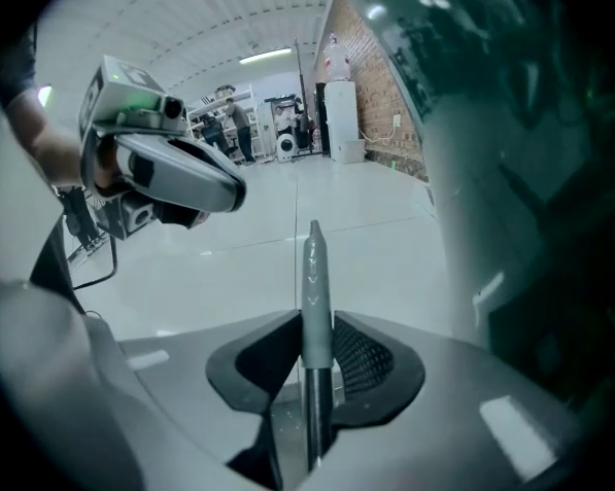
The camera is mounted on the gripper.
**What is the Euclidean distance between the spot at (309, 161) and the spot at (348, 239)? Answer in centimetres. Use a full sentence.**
The straight-line distance between the spot at (309, 161) and the spot at (348, 239) is 177.1 centimetres.

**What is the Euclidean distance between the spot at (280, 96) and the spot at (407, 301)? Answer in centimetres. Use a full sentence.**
The straight-line distance between the spot at (280, 96) and the spot at (407, 301) is 529.1 centimetres.

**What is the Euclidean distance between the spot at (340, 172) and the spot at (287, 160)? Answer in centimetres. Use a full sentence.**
The straight-line distance between the spot at (340, 172) and the spot at (287, 160) is 129.6 centimetres.

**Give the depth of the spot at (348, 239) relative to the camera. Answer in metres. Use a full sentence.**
The depth of the spot at (348, 239) is 0.449 metres.

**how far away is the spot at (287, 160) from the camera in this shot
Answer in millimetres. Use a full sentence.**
The estimated depth of the spot at (287, 160) from the camera is 2088 millimetres.

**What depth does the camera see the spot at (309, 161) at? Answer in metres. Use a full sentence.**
In camera coordinates, the spot at (309, 161) has a depth of 1.852 metres.

